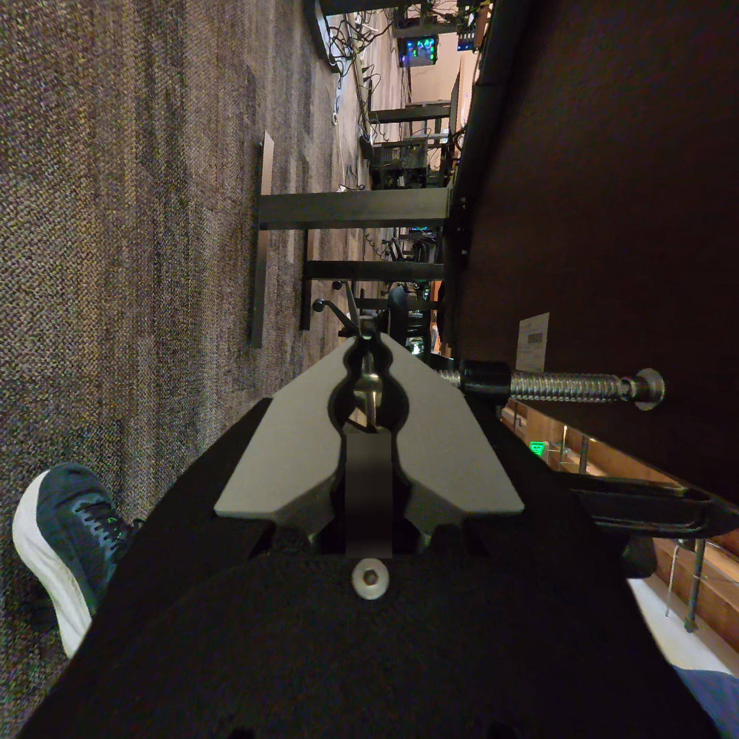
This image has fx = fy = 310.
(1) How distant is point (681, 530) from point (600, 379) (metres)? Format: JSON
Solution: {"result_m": 0.071}
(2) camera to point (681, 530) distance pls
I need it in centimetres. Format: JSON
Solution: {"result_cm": 13.2}
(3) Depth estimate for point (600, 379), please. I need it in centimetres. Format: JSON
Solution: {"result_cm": 13.7}
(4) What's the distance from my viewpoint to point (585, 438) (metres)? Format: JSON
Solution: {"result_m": 4.395}
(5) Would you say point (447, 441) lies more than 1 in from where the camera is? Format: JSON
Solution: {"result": true}
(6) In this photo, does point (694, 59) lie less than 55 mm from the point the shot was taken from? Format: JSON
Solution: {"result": false}
